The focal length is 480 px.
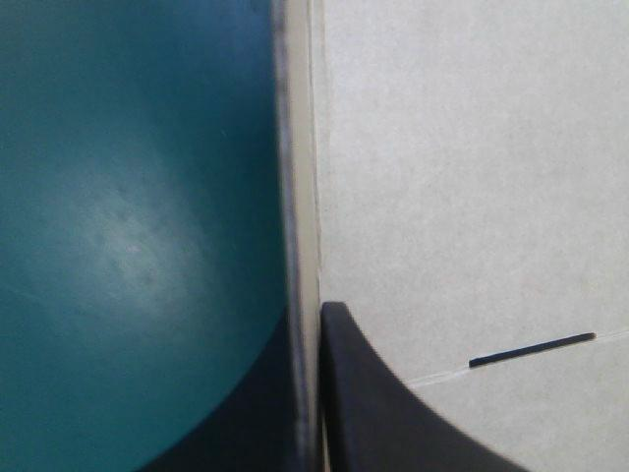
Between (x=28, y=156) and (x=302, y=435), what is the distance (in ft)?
0.548

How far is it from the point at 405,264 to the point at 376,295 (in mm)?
18

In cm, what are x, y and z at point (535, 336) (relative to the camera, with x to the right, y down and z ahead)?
(10.0, 5.6, 21.9)

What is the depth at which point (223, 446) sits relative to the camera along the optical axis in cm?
6.4

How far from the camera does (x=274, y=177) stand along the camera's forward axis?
7.71 inches

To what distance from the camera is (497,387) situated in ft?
0.734

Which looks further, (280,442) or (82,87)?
(82,87)

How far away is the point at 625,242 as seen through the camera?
8.41 inches

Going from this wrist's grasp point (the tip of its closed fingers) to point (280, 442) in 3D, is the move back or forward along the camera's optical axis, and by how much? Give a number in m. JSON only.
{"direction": "back", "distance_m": 0.056}

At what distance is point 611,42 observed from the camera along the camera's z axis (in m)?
0.192

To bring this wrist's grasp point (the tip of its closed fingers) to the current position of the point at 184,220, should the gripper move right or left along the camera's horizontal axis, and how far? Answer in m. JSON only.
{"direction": "left", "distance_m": 0.053}

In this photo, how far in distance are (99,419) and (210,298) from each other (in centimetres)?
7.8

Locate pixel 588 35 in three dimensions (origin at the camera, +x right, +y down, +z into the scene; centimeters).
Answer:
(10.7, -6.8, 19.0)

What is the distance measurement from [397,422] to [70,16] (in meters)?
0.172

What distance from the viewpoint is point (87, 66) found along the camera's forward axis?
0.178 m

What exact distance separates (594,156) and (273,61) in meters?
0.136

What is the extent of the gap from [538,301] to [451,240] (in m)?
0.051

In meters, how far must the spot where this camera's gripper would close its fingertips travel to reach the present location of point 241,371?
0.112

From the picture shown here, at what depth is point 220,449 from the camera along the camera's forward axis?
63mm

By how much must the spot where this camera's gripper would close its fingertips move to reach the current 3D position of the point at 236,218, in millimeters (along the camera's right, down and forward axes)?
(-32, -29, 79)

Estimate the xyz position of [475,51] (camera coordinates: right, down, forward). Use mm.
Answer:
(63, -61, 187)

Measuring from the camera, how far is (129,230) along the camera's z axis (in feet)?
0.649

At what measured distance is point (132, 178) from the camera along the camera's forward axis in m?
0.191

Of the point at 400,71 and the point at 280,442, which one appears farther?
the point at 400,71
